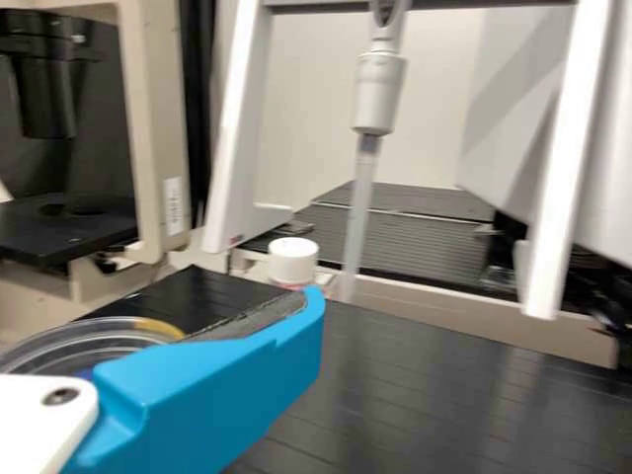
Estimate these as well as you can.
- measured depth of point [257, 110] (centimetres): 51.2
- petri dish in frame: YES
